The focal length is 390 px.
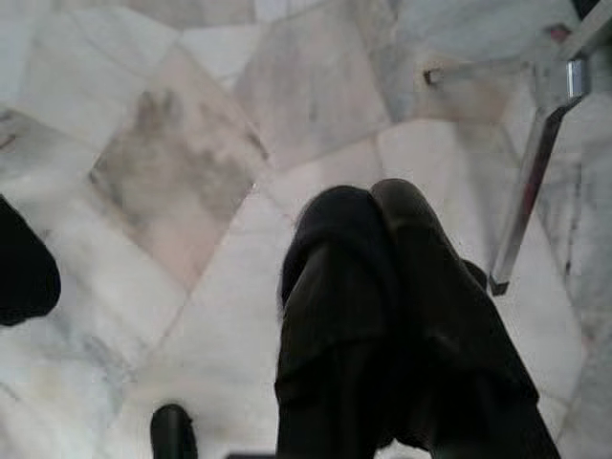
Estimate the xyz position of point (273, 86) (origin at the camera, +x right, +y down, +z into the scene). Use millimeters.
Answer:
(-64, -273, 757)

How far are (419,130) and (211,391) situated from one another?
0.585m

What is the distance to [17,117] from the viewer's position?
0.810 m

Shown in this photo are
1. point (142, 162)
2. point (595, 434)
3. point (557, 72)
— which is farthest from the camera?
point (142, 162)

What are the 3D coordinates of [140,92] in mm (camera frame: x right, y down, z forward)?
(-340, -274, 786)

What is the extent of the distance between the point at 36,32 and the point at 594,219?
1.179m

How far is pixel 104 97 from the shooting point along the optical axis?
79.5 centimetres

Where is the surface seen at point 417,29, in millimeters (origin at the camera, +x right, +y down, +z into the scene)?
(222, -397, 775)

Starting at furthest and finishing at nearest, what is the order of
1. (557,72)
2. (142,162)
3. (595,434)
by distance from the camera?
(142,162)
(595,434)
(557,72)

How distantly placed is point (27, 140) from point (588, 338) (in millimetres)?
1100

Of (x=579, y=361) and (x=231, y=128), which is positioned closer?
(x=579, y=361)

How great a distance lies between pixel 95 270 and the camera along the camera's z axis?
2.297 ft

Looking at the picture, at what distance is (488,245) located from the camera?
2.162 feet

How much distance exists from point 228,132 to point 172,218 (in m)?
0.193

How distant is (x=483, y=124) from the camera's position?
72.0cm

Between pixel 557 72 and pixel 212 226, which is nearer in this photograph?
pixel 557 72

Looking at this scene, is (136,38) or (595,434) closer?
(595,434)

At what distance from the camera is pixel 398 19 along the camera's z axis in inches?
30.71

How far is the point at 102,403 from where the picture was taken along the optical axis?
0.649 meters

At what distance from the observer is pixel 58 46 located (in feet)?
2.756

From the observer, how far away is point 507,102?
0.735m

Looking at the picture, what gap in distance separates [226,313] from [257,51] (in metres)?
0.517

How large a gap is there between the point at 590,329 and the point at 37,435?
92.3 centimetres
